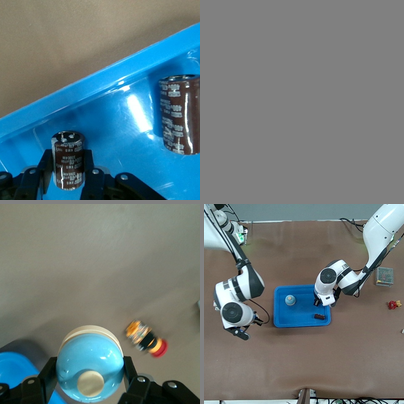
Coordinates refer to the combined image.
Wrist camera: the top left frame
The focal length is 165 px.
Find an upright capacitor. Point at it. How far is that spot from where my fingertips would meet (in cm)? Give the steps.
Where the fingertips would meet: at (67, 165), depth ≈ 16.4 cm
Upright capacitor: at (67, 160), depth ≈ 13.5 cm
Ahead = object depth - fingertip depth = 13.5 - 16.4 = -2.9 cm
Right of the fingertips ≈ 0.2 cm
Down from the fingertips ≈ -1.5 cm
Total distance = √(ahead² + right² + down²) = √((-2.9)² + 0.2² + (-1.5)²) = 3.3 cm
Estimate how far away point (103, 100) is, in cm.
15.3
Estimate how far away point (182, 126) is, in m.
0.12
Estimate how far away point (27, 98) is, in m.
0.16
